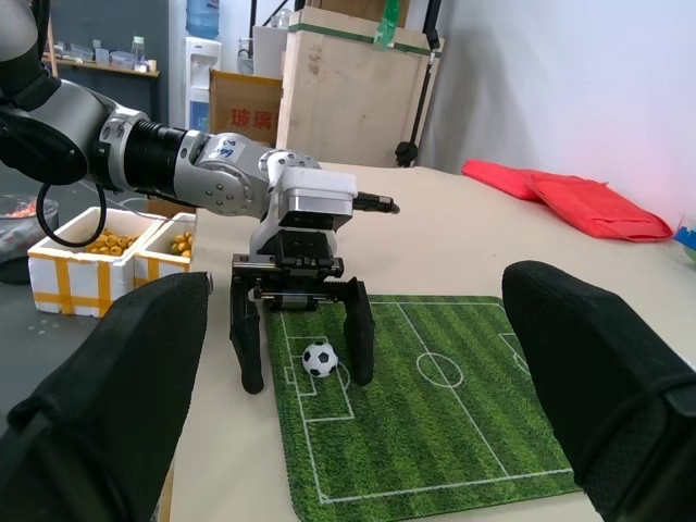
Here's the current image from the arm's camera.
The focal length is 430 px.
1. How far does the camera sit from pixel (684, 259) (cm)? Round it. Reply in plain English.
From the viewpoint of this photo, pixel (684, 259) is 63 cm away.
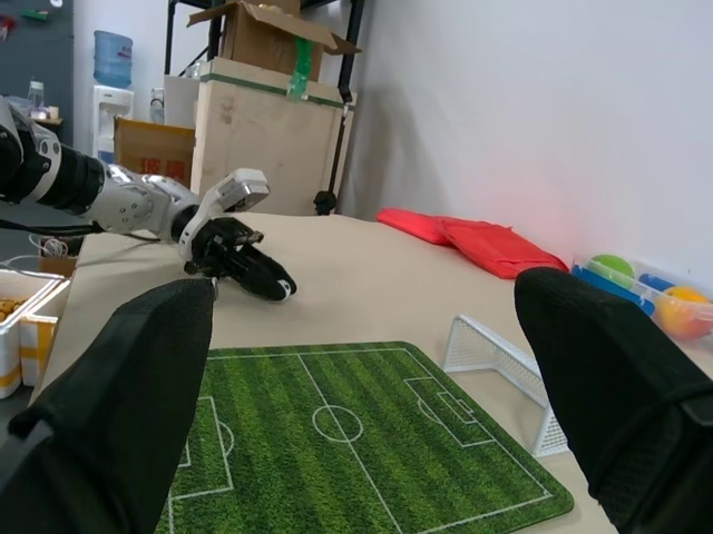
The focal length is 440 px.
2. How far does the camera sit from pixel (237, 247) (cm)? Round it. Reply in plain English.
From the viewpoint of this photo, pixel (237, 247) is 44 cm away.
